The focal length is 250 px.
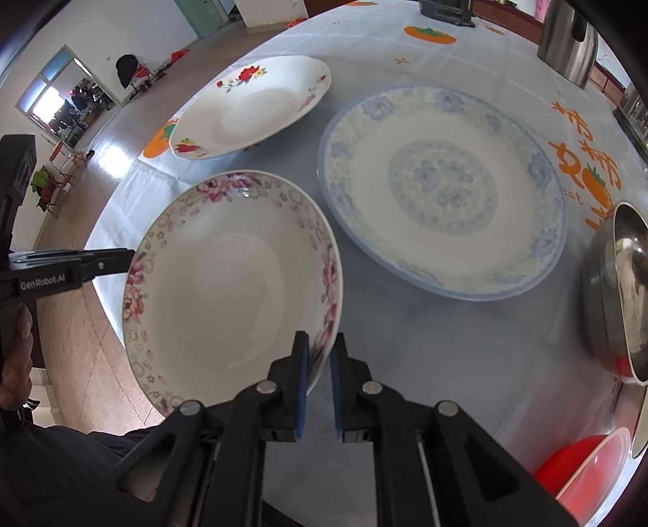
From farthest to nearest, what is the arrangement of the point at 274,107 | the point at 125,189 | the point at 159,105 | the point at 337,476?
the point at 159,105 → the point at 125,189 → the point at 274,107 → the point at 337,476

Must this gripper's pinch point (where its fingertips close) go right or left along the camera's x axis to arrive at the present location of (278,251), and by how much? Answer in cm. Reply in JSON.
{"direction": "left", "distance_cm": 2.6}

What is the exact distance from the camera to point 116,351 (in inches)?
48.13

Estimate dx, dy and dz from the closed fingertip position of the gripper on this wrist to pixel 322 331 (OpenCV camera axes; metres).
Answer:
(0.002, -0.010, -0.008)

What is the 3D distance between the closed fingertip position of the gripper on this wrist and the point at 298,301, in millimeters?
30

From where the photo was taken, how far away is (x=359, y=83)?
20.2cm

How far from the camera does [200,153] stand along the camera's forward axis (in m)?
0.19

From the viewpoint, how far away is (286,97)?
0.699 feet

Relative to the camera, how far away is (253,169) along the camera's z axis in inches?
7.66

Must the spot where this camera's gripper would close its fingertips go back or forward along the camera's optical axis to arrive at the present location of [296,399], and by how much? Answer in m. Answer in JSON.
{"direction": "back", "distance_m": 0.055}

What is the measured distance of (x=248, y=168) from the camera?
0.20 metres

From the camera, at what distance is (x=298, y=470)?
0.12 meters

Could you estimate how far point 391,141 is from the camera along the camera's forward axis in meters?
0.16

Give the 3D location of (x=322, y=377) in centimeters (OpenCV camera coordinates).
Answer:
(0.4, 5.9, 14.0)

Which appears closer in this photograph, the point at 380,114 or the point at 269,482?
the point at 269,482

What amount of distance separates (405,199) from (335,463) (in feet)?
0.58

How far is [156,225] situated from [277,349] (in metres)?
0.14

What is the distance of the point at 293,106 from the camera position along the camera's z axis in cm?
20.5

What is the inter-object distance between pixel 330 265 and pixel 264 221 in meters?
0.06

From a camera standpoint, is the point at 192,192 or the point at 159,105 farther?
the point at 159,105

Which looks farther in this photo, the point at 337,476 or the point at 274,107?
the point at 274,107

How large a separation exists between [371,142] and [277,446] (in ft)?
0.73

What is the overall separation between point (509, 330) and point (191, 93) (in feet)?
10.36

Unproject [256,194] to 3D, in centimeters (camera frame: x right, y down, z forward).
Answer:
(-4.1, -5.7, 16.0)

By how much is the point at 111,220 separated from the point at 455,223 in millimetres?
384

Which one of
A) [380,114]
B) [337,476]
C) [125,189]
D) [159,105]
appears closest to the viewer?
[337,476]

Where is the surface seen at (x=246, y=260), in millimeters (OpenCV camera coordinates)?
(-48, -12, 164)
